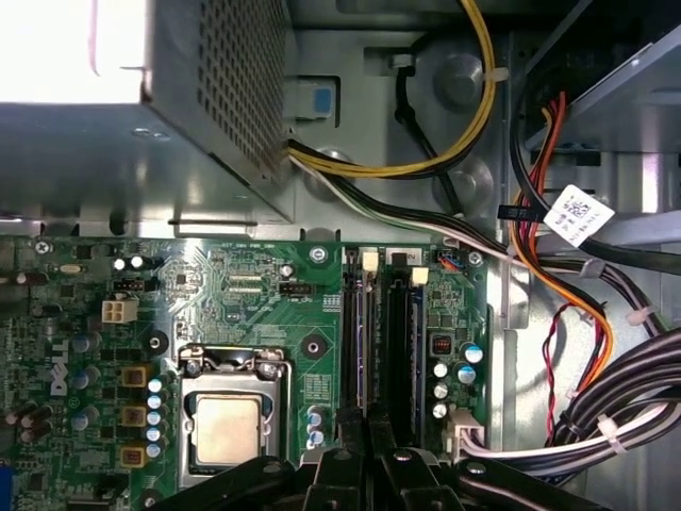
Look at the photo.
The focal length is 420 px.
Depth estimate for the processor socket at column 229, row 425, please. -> 19 centimetres.
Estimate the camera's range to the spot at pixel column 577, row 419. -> 14 centimetres.
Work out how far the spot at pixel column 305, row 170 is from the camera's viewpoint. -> 21 centimetres.
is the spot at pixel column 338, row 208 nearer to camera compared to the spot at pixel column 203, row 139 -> Nope.
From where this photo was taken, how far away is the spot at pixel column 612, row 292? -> 21 centimetres.
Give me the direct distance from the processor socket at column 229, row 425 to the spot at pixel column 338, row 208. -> 11 centimetres.
